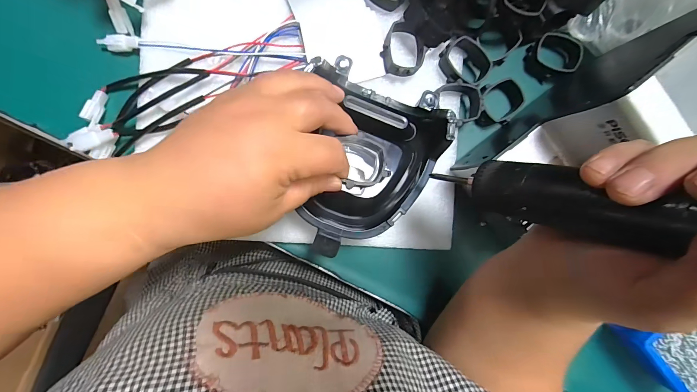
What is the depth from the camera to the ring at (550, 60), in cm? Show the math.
Opposite edges: (524, 57), (583, 57)
Physical span parallel to the image plane: about 6.2 cm
Span in the image = 583 - 524 = 59 px
Focal length: about 300 px
Depth = focal length * physical span / span in the image = 300 * 6.2 / 59 = 31.5 cm
